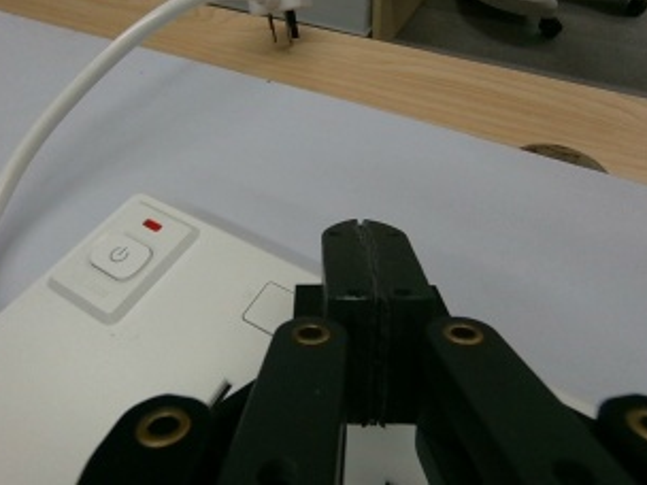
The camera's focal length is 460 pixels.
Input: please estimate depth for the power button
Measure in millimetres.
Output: around 137mm
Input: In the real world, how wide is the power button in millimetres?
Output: around 12mm
